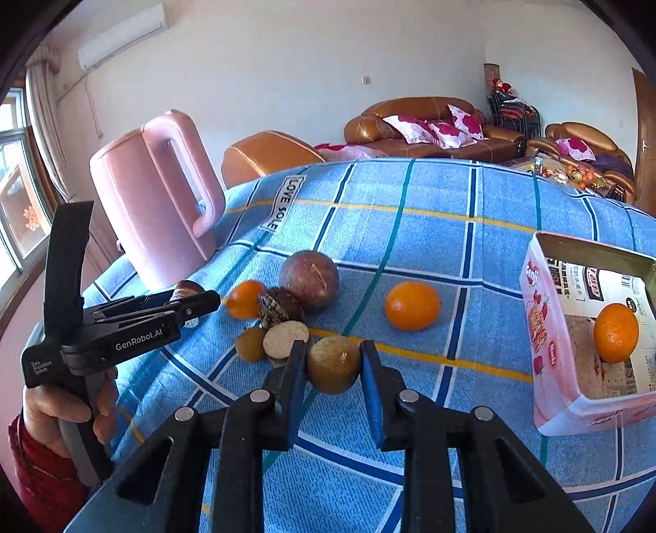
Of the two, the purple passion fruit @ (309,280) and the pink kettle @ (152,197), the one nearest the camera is the purple passion fruit.
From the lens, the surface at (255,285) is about 8 in away.
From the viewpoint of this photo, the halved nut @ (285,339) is 6 in away.
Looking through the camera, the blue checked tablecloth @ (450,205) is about 9 in away.
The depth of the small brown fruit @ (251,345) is 7 in.
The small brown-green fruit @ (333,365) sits 4 in from the camera.
